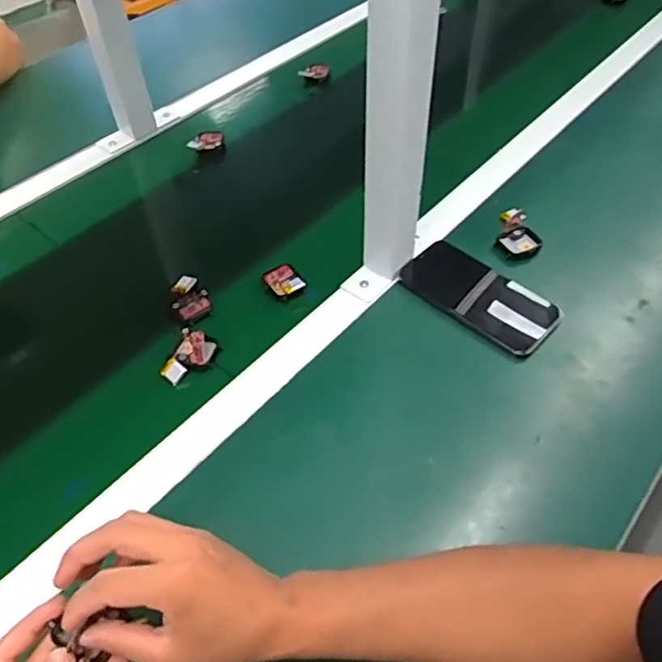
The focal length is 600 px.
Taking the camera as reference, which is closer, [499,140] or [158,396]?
[158,396]

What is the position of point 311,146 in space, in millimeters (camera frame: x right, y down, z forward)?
(-33, -302, 984)

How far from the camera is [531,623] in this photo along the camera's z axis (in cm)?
35.8

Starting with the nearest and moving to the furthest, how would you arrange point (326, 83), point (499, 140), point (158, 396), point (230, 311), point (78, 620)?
point (78, 620), point (158, 396), point (230, 311), point (326, 83), point (499, 140)

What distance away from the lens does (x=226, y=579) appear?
360 mm

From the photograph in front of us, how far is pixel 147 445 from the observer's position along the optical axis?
1.786ft

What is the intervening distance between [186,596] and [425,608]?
0.144m

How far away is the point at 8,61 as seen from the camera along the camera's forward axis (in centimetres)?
90.7

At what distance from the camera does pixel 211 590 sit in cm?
34.6

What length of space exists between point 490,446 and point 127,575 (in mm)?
306

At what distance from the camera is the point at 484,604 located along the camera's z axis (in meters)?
0.364

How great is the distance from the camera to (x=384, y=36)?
454 mm

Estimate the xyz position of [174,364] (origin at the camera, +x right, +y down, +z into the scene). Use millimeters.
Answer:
(-147, 31, 562)

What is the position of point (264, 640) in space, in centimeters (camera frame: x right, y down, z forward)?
(-4.0, 18.5, 35.9)

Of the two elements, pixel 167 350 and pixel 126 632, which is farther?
pixel 167 350

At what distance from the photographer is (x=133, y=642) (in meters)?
0.354

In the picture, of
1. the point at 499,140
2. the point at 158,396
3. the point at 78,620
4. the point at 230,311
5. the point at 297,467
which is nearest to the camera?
the point at 78,620

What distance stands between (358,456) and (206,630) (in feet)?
0.641

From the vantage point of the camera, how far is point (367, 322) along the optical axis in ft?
1.904

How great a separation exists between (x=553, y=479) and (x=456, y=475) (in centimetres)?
8.1

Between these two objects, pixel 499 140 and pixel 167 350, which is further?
pixel 499 140

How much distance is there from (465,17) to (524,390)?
38.42 inches

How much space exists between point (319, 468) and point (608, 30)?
927 mm
